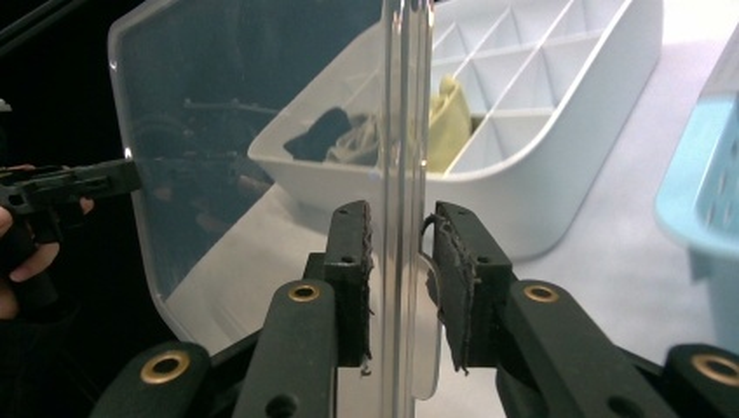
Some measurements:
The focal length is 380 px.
Q1. I need the depth offset of the point at (101, 32) relative to the point at (727, 326), please. Answer in inches.
A1. 31 in

Q2. I need the depth offset of the point at (61, 79) relative to the point at (593, 23), please. Answer in inches.
A2. 23 in

Q3. I need the depth offset of the point at (525, 225) relative to the point at (685, 232), please. Answer in inches.
A3. 4 in

Q4. How far is it from the point at (525, 225) over to the point at (727, 326), in inches?
A4. 3 in

